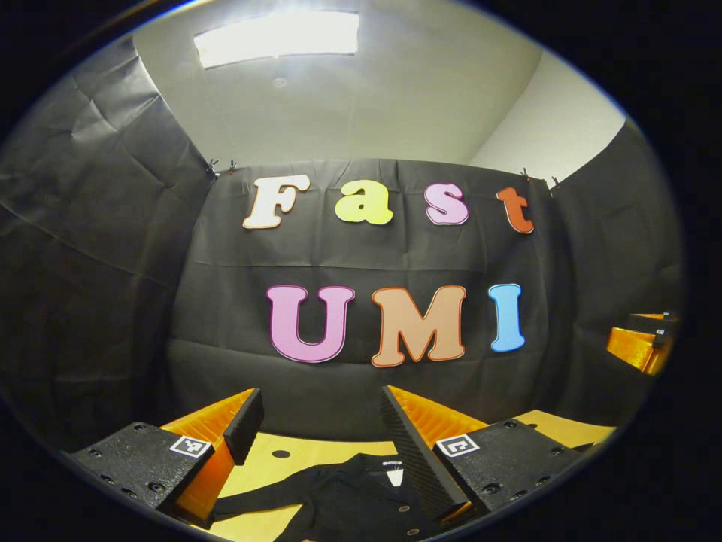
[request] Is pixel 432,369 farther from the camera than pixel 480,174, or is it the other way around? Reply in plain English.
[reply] Pixel 480,174 is the farther one.
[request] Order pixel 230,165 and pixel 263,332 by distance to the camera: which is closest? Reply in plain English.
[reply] Pixel 263,332, it seems.
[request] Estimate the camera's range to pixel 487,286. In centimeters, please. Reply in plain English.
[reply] The camera is 77.5 centimeters from pixel 487,286.
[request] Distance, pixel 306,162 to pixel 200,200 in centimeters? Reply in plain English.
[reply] That's roughly 56.2 centimeters.
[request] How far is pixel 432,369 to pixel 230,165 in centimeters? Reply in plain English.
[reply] Around 149.5 centimeters.
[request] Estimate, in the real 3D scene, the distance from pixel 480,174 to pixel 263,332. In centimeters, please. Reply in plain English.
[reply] Around 124.1 centimeters, point to point.
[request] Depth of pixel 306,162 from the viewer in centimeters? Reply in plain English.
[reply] Close to 104.2 centimeters.
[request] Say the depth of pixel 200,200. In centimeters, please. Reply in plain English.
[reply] About 89.8 centimeters.
